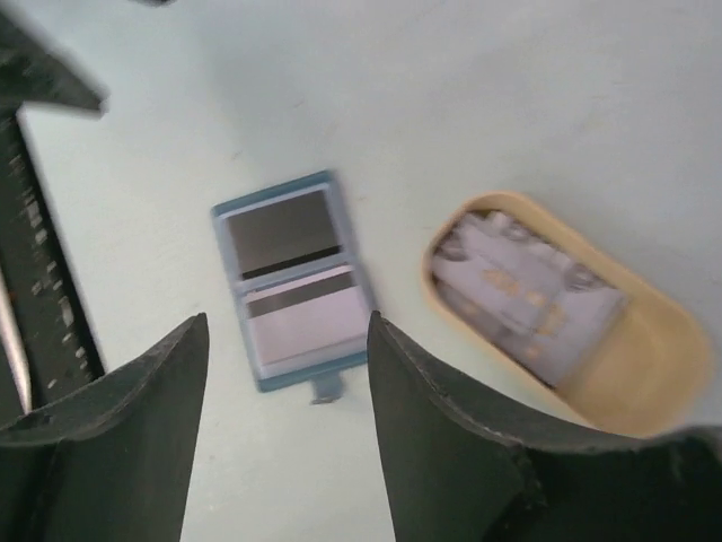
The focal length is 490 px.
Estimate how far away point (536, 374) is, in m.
0.334
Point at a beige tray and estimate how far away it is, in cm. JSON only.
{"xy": [631, 390], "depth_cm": 33.3}
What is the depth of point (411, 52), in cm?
41.9
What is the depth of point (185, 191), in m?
0.416
